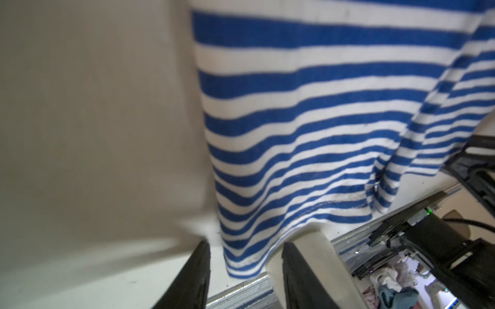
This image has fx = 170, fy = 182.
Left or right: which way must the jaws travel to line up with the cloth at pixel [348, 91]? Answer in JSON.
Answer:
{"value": "right"}
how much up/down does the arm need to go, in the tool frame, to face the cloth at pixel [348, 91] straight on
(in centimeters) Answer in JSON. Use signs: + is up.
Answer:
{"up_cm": 7.9}
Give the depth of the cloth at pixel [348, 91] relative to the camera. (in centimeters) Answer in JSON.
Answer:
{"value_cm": 5.6}
